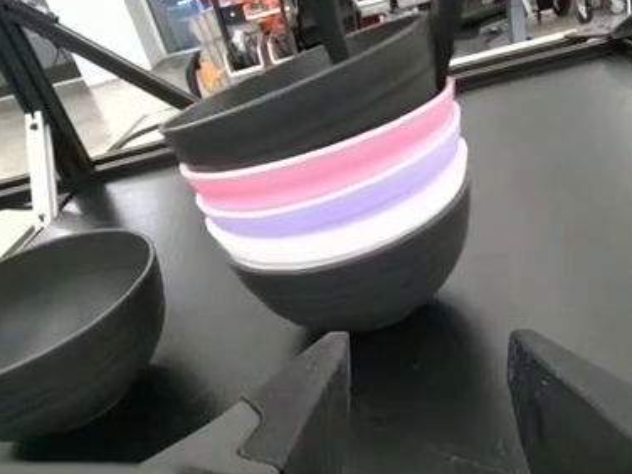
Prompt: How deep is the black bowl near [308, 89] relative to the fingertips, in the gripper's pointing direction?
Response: about 0.133 m

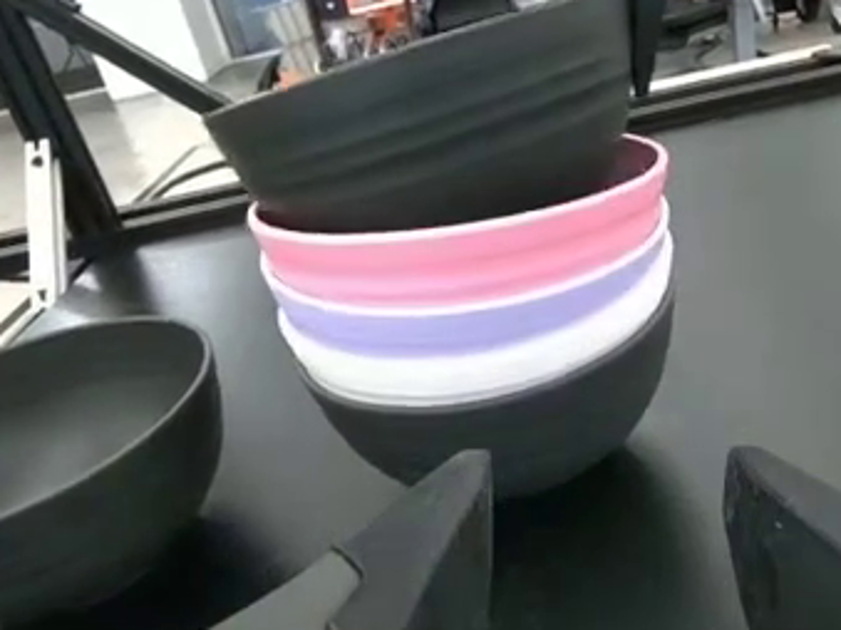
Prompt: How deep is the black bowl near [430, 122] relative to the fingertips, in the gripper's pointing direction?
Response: about 0.136 m

